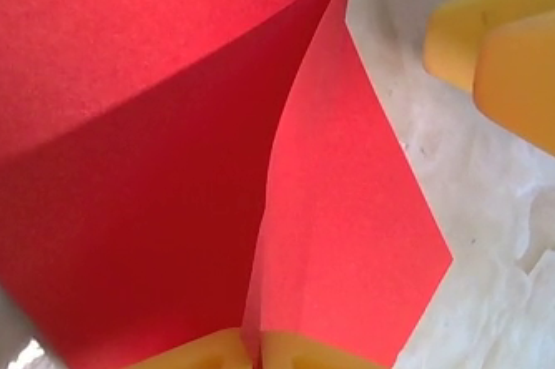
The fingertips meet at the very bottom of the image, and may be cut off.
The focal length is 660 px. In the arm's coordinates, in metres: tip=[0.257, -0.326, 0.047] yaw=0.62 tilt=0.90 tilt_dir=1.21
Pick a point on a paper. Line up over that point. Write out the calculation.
Paper: pixel (102, 35)
Where the gripper would land: (135, 315)
Gap right in the image ~ -0.007 m
Gap up in the image ~ 0.048 m
Image right, in the arm's axes = (cos(yaw), sin(yaw)) = (cos(0.62), sin(0.62)) = (0.814, 0.581)
Image up, in the arm's axes = (-sin(yaw), cos(yaw)) = (-0.581, 0.814)
Move = gap right * image right + gap up * image up = -0.007 * (0.814, 0.581) + 0.048 * (-0.581, 0.814) = (-0.034, 0.035) m
Goal = tip + move = (0.257, -0.326) + (-0.034, 0.035) = (0.223, -0.291) m
Length of the move = sqrt((-0.034)**2 + 0.035**2) = 0.049 m
Lined up before the move (within 0.02 m)? 0.049 >= 0.02, so no
